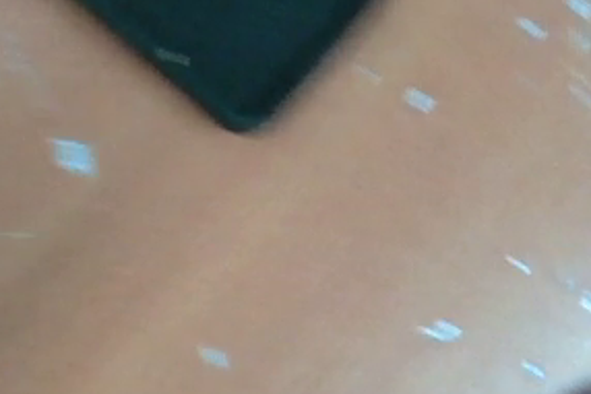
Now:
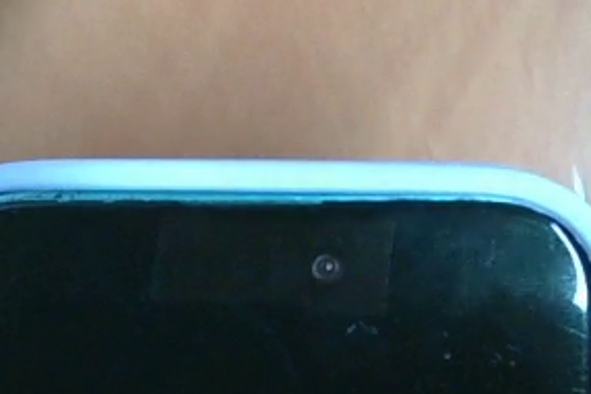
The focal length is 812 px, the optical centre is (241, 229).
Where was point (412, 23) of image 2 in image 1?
[493, 180]
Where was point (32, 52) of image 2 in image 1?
[308, 150]
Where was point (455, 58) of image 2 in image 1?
[511, 202]
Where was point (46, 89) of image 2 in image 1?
[312, 170]
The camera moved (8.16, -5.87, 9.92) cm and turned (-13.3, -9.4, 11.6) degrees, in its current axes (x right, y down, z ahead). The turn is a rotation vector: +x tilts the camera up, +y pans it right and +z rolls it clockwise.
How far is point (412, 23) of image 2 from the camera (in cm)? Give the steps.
Same point in image 1: (493, 180)
Lens distortion: small
Without the rotation = (493, 180) rotated by (13.3, 9.4, -11.6) degrees = (628, -97)
Parallax in x = 628 − 412 = 216 px
Pixels from centre = 628 − 241 = 387 px
Depth = (focal length × move right − pixels from centre × move ahead) ÷ parallax = (812 × 8.16 − 387 × 9.92) ÷ 216 = (6625.92 − 3839.04) ÷ 216 = 2786.88 ÷ 216 = 12.9 cm
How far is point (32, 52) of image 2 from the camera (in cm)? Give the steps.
Same point in image 1: (308, 150)
Lens distortion: small
Without the rotation = (308, 150) rotated by (13.3, 9.4, -11.6) degrees = (413, -80)
Parallax in x = 413 − 32 = 381 px
Pixels from centre = 413 − 241 = 172 px
Depth = (focal length × move right − pixels from centre × move ahead) ÷ parallax = (812 × 8.16 − 172 × 9.92) ÷ 381 = (6625.92 − 1706.24) ÷ 381 = 4919.68 ÷ 381 = 12.9 cm
